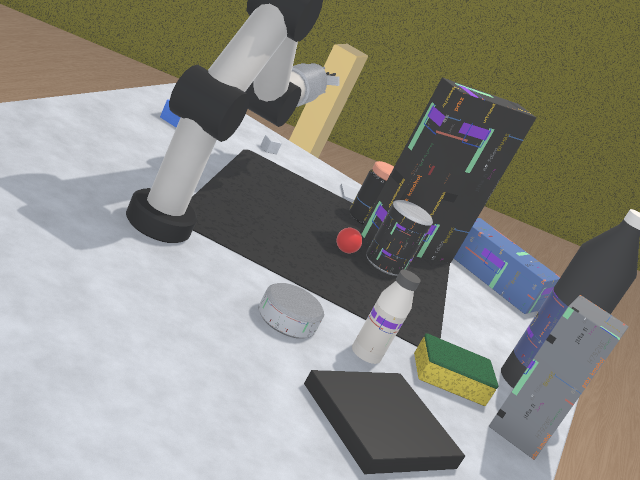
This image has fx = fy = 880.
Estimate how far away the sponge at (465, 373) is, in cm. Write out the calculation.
True size: about 12.4 cm
Edge pixels: (414, 352), (497, 387)
Apparent size = sqrt((497 - 414)^2 + (387 - 352)^2) = 90 px
Depth = focal length * true size / apparent size = 880 * 12.4 / 90 = 121.2 cm
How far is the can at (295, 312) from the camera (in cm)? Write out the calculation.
True size: about 8.2 cm
Edge pixels: (263, 296), (318, 324)
Apparent size = sqrt((318 - 263)^2 + (324 - 296)^2) = 62 px
Depth = focal length * true size / apparent size = 880 * 8.2 / 62 = 116.4 cm
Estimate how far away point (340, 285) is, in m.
1.360
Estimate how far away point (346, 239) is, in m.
1.453
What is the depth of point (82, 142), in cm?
139.8
